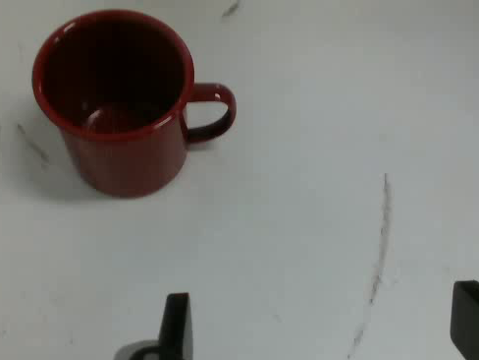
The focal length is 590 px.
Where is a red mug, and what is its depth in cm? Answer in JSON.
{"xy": [115, 104], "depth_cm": 46.6}
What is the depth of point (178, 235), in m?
0.433
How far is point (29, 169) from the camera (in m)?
0.447
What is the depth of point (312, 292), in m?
0.421
